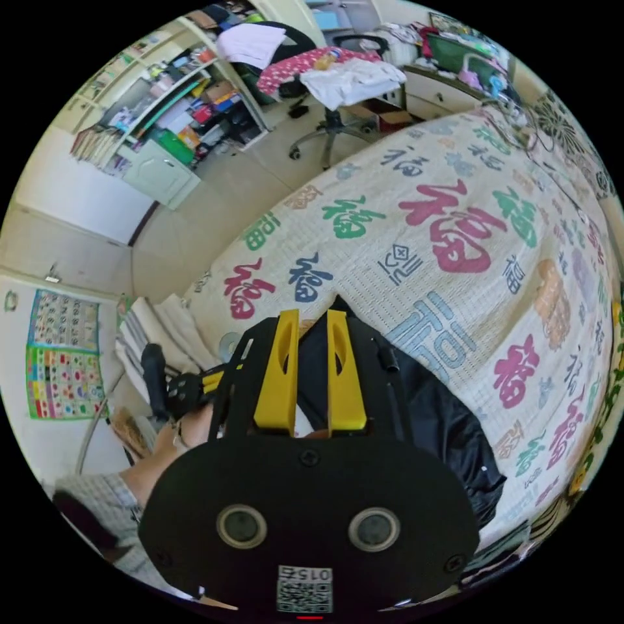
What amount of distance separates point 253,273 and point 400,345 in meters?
0.296

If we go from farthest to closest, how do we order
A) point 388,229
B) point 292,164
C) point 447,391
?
point 292,164 > point 388,229 > point 447,391

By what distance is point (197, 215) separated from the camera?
1181 mm

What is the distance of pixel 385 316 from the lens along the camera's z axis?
0.267 m

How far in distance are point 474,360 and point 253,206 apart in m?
1.285

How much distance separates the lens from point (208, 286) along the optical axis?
0.378 metres

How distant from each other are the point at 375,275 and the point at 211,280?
0.351 meters

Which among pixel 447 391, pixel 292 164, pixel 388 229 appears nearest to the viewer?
pixel 447 391

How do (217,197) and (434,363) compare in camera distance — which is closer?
(434,363)

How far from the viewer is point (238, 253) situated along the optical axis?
370mm

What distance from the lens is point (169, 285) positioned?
1.169m

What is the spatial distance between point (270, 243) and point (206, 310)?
0.205 m

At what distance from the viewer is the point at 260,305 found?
33.3cm

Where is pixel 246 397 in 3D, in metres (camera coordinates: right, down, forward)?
(-0.028, 0.032, 0.067)

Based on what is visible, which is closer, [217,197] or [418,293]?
[418,293]

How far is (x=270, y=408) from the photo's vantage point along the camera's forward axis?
0.063m

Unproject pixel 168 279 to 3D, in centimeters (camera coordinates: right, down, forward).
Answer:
(-117.5, -30.4, 118.1)

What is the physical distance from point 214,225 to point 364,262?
1.273 m

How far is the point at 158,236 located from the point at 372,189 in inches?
82.42

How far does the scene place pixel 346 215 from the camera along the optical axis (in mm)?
310

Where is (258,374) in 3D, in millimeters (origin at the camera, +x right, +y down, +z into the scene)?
(-25, 25, 76)

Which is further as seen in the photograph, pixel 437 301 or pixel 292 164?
pixel 292 164

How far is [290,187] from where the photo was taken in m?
0.948
